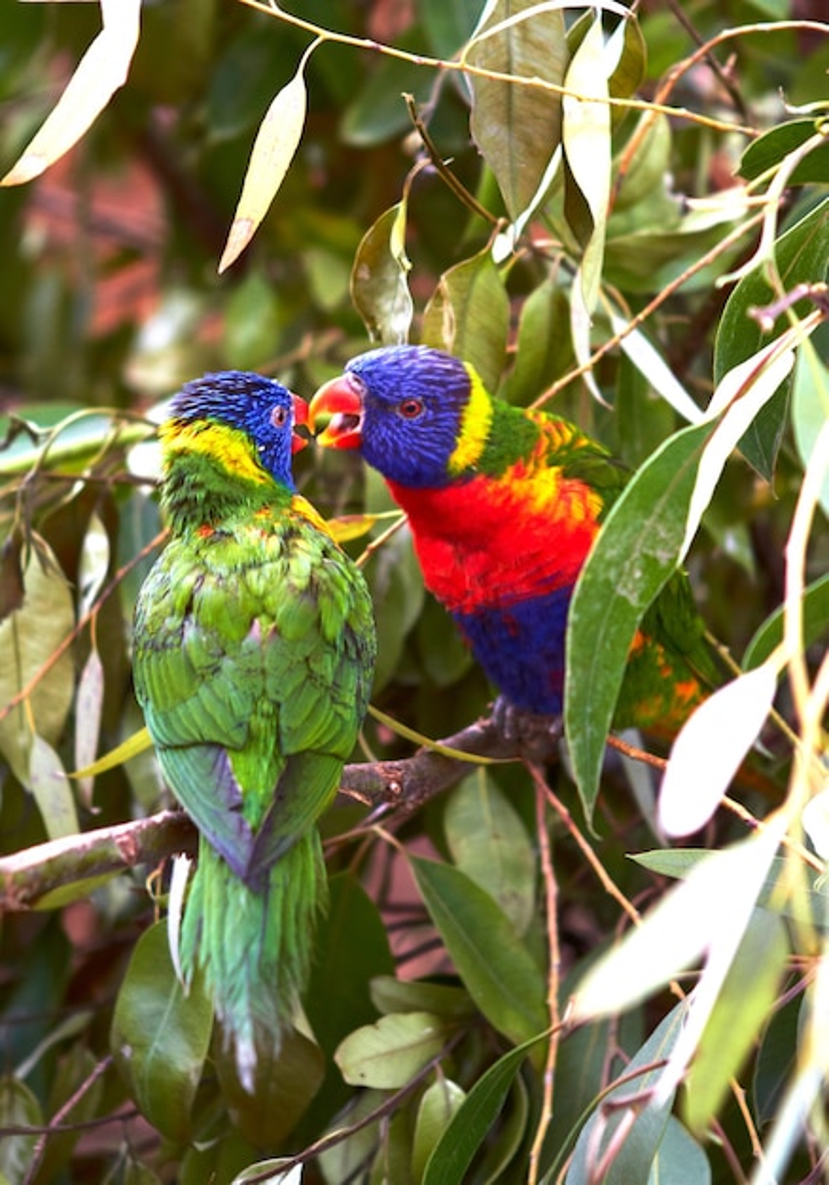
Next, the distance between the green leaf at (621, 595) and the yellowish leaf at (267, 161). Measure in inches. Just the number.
8.0

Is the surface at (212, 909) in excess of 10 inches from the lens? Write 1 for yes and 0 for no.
1

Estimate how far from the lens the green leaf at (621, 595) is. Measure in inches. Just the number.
28.2

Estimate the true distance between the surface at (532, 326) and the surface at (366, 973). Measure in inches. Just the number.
11.7

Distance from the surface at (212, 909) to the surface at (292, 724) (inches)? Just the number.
2.8

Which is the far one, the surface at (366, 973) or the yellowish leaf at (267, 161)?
surface at (366, 973)

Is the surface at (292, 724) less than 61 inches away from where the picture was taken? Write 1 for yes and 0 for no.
1

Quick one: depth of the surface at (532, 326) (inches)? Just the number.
37.8

